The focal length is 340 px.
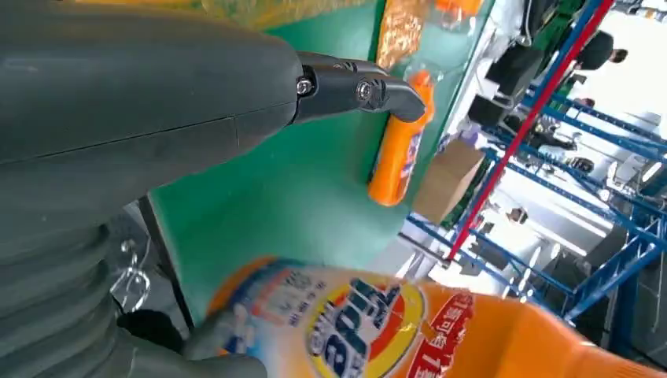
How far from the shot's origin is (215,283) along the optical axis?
44.2cm
